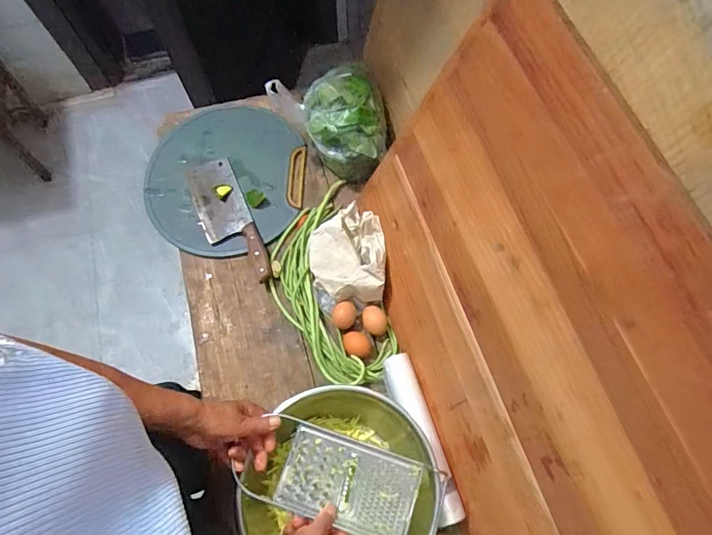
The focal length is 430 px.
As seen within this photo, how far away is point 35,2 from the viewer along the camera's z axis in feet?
4.098

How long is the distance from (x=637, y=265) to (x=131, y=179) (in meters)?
1.609

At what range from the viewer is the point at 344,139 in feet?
2.551

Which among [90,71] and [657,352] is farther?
[90,71]

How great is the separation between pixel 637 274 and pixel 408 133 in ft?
1.271

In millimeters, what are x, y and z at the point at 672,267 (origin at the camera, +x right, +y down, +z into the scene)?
(269, 0, 357)

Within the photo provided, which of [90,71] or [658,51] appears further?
[90,71]

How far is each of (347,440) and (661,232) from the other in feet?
1.449

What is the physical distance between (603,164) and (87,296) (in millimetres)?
1533

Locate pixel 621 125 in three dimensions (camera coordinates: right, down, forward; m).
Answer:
(0.244, -0.130, 0.387)

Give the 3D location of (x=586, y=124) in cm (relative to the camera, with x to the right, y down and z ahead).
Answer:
(22.8, -14.1, 41.8)

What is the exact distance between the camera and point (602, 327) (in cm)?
41.6

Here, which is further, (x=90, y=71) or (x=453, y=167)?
(x=90, y=71)

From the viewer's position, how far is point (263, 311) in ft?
2.566

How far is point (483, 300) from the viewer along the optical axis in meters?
0.556

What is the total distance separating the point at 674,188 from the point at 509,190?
0.613 feet

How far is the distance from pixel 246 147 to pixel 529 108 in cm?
63.3

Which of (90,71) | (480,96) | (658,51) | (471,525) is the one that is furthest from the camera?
(90,71)

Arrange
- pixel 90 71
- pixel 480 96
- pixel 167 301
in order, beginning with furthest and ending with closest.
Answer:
pixel 90 71 → pixel 167 301 → pixel 480 96

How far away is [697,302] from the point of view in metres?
0.343

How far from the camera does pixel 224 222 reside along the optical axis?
2.742 feet

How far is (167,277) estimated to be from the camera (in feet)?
4.541

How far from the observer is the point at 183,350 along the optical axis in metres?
1.308
